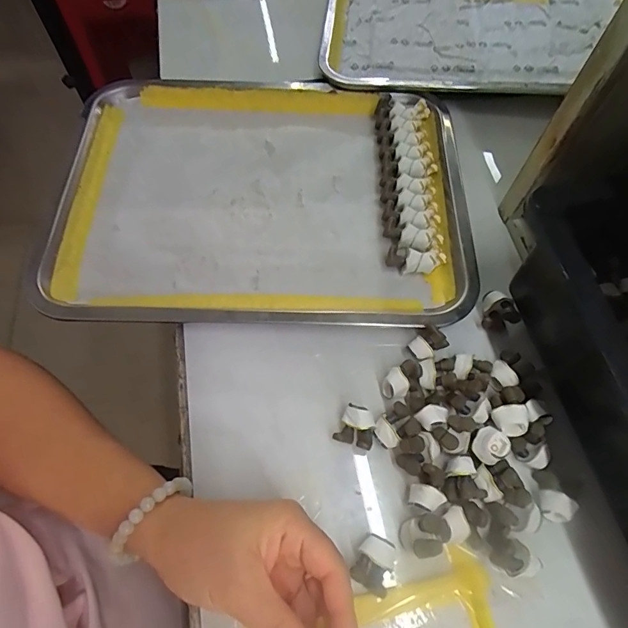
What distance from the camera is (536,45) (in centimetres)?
45.5

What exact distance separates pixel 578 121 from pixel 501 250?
0.357 feet

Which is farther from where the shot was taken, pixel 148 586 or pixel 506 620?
pixel 148 586

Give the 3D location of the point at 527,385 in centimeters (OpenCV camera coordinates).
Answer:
(15.2, 5.1, 30.6)

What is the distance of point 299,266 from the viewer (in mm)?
354

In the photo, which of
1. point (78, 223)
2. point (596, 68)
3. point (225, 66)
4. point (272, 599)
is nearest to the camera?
point (272, 599)

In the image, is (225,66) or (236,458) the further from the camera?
(225,66)

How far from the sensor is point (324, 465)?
11.41 inches

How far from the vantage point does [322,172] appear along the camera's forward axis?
392 millimetres

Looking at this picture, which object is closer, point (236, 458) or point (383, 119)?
point (236, 458)

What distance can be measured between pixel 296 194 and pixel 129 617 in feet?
1.162

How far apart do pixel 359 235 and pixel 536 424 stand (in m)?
0.196

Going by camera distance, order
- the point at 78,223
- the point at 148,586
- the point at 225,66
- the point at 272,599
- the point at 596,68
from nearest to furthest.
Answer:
the point at 272,599 → the point at 596,68 → the point at 148,586 → the point at 78,223 → the point at 225,66

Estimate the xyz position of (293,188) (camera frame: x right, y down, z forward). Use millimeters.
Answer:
(-19, -112, 383)

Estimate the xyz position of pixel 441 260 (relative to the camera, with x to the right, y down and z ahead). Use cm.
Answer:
(10.6, -4.4, 35.4)

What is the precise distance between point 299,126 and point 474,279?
0.229 m

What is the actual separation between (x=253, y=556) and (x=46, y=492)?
5.63 inches

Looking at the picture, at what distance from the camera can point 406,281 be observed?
352mm

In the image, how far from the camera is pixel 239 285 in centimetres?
34.7

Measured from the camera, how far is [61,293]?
0.341 meters

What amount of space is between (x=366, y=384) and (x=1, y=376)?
25.1 centimetres

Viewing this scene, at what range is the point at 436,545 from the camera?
0.248 m

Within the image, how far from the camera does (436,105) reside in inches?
16.49
